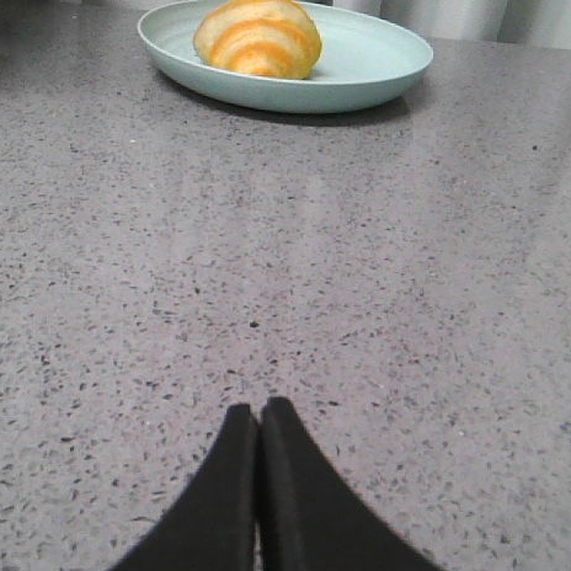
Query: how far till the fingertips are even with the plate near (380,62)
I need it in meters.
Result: Roughly 0.380m.
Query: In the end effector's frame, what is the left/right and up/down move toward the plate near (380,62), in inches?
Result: Move the gripper 3.7in right and 2.6in up.
